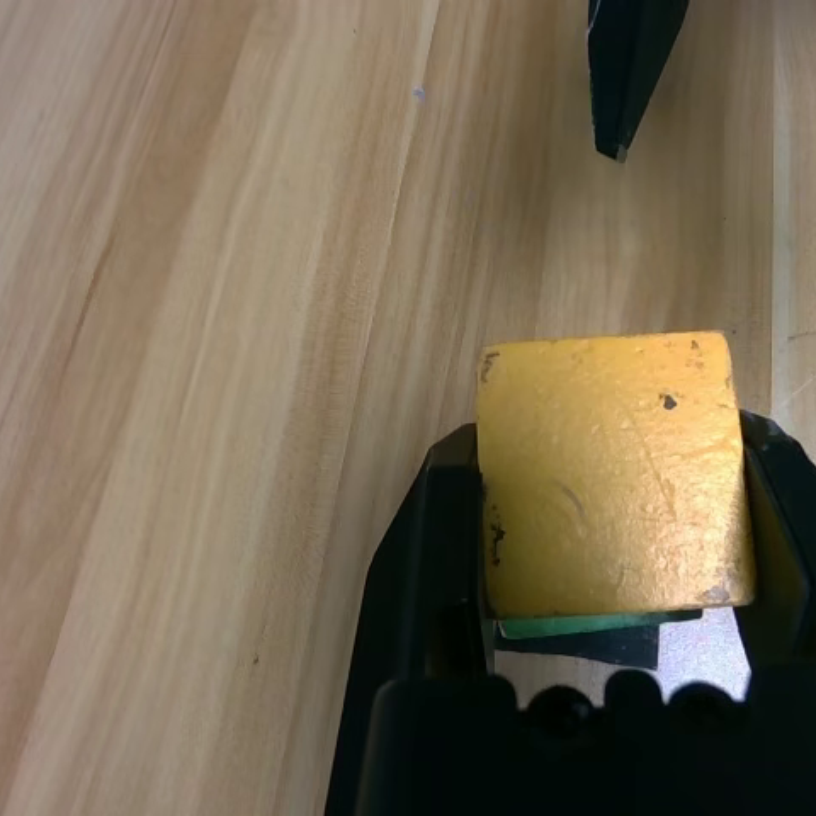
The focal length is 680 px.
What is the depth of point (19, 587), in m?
0.223
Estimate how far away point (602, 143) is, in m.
0.124
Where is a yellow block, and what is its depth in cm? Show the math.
Position in the image: (611, 434)
Edge pixels: (605, 339), (622, 612)
Span in the image = √((622 − 605)² + (612 − 339)²) = 274 px
True span ≈ 4.2 cm
Depth = focal length × true span / span in the image = 680 × 4.2 / 274 = 10.4 cm
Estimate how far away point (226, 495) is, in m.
0.230
